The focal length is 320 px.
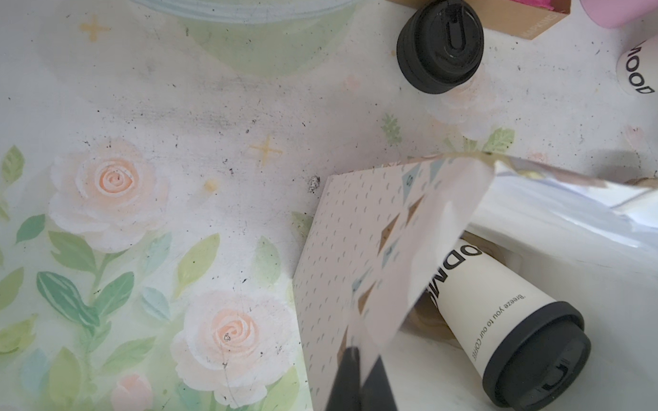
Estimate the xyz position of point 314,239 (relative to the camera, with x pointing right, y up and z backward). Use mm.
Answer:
(-12, -29, -303)

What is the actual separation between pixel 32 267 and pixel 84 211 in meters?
0.059

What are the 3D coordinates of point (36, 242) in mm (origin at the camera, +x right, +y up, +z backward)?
(-252, -29, -311)

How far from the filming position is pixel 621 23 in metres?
0.385

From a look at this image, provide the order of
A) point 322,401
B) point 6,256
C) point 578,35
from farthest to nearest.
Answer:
point 578,35
point 6,256
point 322,401

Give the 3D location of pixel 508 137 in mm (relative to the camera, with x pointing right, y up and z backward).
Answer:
(227, 80, -376)

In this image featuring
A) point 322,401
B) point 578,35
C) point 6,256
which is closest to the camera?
point 322,401

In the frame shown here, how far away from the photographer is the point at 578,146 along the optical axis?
1.284 feet

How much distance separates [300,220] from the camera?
34.1cm

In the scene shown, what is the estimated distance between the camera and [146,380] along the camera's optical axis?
324 millimetres

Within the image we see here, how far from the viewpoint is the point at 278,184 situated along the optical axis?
338 mm

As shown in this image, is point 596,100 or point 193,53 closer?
point 193,53

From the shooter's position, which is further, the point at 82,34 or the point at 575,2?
the point at 575,2

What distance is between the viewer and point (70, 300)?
315 mm

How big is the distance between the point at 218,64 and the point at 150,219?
0.511 feet

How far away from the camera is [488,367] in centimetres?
20.4

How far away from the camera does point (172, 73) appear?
12.77 inches

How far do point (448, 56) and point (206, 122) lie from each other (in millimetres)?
255

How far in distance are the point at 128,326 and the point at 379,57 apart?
1.165 feet

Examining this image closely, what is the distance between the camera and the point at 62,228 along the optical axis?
0.313m

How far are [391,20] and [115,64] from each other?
28.5 cm

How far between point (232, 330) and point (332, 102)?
24.1cm

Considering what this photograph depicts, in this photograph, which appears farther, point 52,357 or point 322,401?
point 52,357
